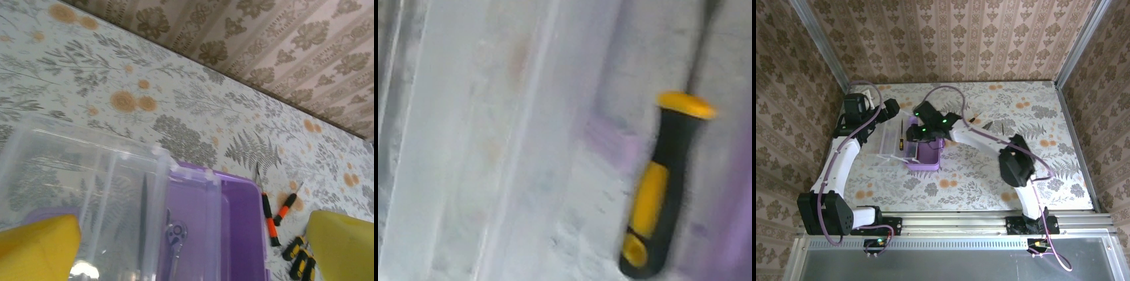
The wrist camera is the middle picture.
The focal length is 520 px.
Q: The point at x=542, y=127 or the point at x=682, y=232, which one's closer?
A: the point at x=682, y=232
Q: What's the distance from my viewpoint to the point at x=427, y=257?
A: 41.3 cm
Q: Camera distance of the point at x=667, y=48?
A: 25.4 cm
